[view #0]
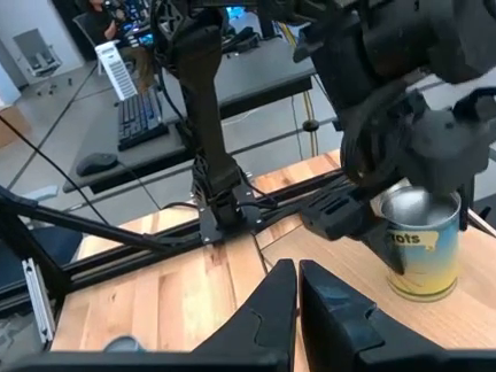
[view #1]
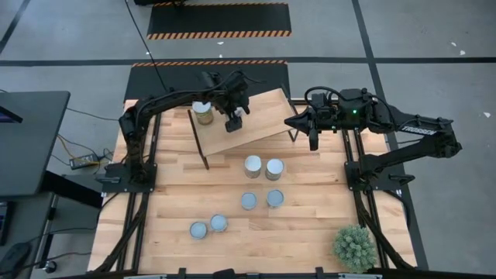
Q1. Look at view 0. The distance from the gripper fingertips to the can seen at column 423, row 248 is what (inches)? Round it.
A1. 10

